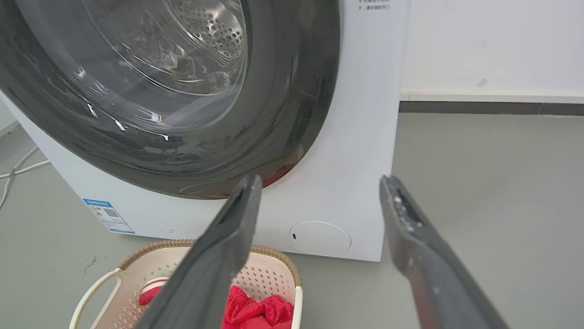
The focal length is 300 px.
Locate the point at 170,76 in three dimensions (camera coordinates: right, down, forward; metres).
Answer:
(-0.177, -0.129, 0.451)

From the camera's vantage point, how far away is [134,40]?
1.416ft

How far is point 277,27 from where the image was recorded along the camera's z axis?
10.74 inches

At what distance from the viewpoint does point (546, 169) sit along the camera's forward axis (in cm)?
69.9

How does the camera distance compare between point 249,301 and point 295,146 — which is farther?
point 249,301

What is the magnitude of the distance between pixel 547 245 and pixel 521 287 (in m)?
0.123

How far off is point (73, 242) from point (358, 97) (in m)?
0.797

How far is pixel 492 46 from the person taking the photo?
776mm

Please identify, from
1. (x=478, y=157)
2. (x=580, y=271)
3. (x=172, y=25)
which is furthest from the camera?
(x=478, y=157)

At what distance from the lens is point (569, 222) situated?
580 mm

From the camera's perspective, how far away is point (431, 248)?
0.074m

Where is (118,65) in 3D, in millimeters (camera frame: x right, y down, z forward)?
(-252, -144, 450)

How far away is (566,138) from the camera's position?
0.766 meters

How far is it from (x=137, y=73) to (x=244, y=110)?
209 mm

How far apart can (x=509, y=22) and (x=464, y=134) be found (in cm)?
31.2

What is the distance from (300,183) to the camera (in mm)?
461

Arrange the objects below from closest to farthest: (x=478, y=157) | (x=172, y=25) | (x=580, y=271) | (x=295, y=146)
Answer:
(x=295, y=146) < (x=172, y=25) < (x=580, y=271) < (x=478, y=157)

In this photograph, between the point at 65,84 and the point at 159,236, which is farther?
the point at 159,236

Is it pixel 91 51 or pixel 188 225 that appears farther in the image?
pixel 188 225

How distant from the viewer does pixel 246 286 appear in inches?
21.80

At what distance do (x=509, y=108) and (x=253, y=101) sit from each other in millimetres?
895

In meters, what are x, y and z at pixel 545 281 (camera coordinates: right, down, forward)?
(0.467, 0.216, 0.502)

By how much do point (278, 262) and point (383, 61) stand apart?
0.330 m
